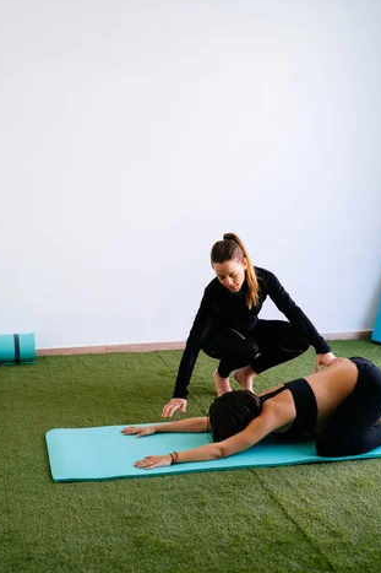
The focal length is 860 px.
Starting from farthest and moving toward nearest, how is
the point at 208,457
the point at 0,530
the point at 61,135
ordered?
the point at 61,135
the point at 208,457
the point at 0,530

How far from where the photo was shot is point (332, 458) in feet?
12.0

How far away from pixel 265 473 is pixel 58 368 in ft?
6.09

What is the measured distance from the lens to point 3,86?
4993 mm

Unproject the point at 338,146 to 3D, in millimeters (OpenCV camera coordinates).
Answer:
(980, -923, 5638)

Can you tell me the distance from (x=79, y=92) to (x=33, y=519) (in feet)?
9.38

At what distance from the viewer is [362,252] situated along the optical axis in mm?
5805

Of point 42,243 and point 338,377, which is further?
point 42,243

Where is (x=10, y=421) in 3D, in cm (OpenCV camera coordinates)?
(-86, 64, 410)

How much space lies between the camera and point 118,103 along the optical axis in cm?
520

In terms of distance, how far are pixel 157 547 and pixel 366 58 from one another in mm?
3796

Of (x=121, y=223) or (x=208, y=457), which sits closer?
(x=208, y=457)

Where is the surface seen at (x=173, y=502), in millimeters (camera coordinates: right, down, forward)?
(-64, 809, 3237)

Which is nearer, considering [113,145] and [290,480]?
[290,480]

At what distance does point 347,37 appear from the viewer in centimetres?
551

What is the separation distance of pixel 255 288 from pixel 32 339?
5.14 feet

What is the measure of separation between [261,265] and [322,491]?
95.7 inches

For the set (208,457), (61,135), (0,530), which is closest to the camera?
(0,530)

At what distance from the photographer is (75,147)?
17.0ft

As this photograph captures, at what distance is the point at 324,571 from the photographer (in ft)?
8.98

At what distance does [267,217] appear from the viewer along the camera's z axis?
5572 mm

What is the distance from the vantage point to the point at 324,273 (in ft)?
18.9

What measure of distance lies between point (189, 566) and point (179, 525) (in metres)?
0.29
